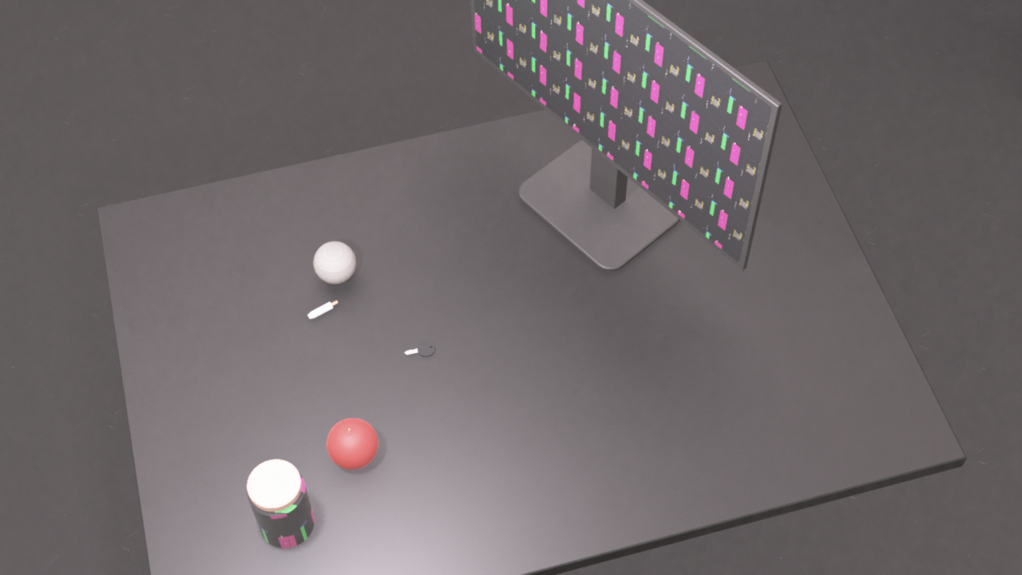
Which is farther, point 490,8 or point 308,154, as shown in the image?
point 308,154

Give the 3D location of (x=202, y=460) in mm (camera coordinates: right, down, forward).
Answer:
(-434, 243, 2031)

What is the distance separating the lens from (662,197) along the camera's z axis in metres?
2.093

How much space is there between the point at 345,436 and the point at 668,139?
602 mm

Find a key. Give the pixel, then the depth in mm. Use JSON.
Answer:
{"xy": [423, 349], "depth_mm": 2123}

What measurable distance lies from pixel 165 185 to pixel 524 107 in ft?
2.896

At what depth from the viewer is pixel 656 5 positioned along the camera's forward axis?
372.2 centimetres

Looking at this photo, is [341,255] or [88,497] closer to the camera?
[341,255]

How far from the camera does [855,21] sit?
368.2 cm

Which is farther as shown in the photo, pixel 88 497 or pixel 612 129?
pixel 88 497

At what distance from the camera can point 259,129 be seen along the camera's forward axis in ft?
11.515

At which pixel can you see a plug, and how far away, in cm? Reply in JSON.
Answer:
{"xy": [322, 310], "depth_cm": 215.5}

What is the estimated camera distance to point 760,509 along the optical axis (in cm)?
197.9

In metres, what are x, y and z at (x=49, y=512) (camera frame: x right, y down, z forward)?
(-0.946, 0.460, 2.958)

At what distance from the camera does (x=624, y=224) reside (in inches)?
87.97

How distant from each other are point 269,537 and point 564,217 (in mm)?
677

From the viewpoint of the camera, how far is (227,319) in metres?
2.160

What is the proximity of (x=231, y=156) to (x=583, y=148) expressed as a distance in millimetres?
1392

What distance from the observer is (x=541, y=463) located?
202.2cm
